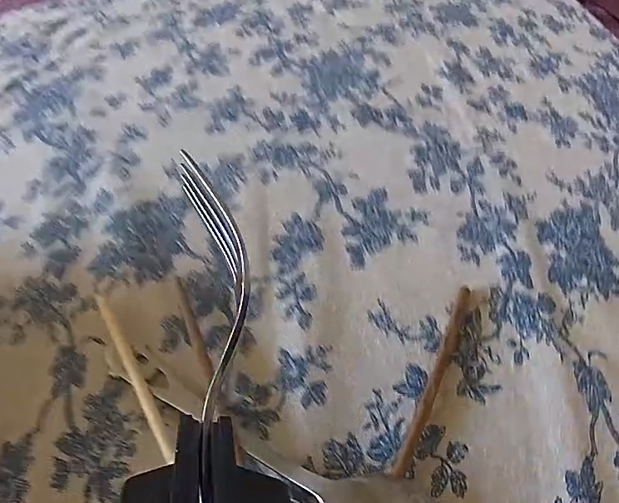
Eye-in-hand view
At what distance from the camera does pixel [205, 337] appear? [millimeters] 213 mm
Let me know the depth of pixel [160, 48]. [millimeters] 414 mm
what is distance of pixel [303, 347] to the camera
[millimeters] 210 mm
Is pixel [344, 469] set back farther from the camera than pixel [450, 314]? No
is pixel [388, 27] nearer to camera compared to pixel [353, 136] No
